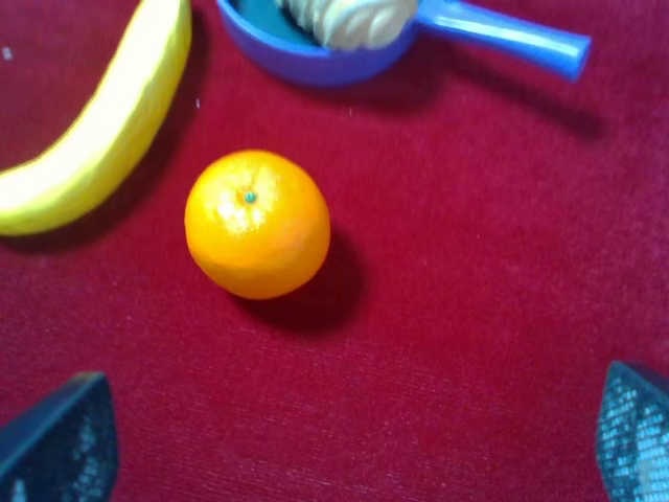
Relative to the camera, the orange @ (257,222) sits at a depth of thirty-one centimetres.
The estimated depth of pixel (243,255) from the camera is thirty-one centimetres.
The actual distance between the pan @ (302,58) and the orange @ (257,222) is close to twelve centimetres.
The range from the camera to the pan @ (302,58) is thirty-eight centimetres.
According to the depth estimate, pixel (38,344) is thirty-five centimetres from the camera.
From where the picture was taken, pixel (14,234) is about thirty-six centimetres away.
